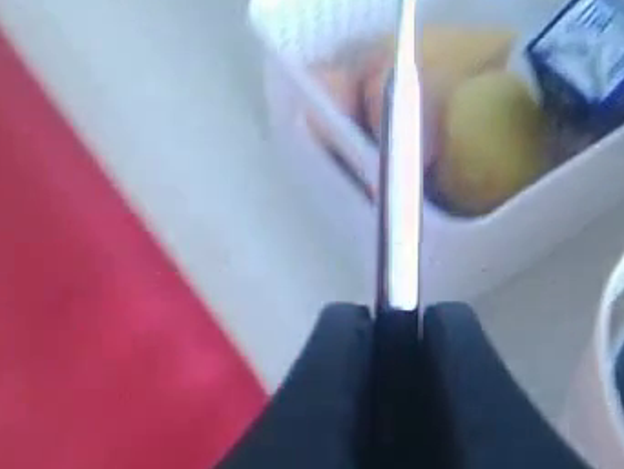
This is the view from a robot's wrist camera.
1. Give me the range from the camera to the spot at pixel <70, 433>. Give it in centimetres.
35.9 centimetres
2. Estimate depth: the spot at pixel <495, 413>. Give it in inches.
3.5 inches
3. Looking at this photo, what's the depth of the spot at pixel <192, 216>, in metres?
0.422 metres
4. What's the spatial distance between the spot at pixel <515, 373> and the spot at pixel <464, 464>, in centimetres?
31.6 centimetres
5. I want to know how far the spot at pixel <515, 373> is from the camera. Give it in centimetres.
38.3 centimetres
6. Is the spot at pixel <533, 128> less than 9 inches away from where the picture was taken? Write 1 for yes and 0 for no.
0
